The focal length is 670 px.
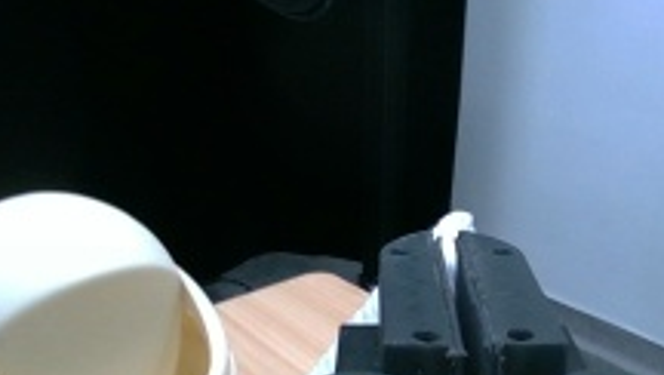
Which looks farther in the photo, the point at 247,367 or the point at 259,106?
the point at 259,106

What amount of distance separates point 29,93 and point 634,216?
4.442ft

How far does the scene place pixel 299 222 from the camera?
190.8 cm

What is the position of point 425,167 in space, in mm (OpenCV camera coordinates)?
(247, -49, 1732)

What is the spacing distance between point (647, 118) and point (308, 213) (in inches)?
36.31

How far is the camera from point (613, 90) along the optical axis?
4.993 feet

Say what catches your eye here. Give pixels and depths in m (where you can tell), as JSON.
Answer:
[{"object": "white sheet", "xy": [450, 225]}, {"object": "bin", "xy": [69, 339], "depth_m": 0.280}]

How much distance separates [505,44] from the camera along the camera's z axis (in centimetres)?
174.1

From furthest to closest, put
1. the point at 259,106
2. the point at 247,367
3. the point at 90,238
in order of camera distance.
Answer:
the point at 259,106 > the point at 247,367 > the point at 90,238

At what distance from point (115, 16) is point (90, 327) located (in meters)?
1.296

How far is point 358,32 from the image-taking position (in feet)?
5.910

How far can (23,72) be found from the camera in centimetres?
138.9

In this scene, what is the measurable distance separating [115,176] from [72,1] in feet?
1.239

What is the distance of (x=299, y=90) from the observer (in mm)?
1775

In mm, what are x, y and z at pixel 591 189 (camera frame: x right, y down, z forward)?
(649, 4, 1622)

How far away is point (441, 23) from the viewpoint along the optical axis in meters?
1.594

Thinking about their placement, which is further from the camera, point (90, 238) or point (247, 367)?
point (247, 367)

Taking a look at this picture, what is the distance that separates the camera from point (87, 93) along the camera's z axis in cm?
147.6
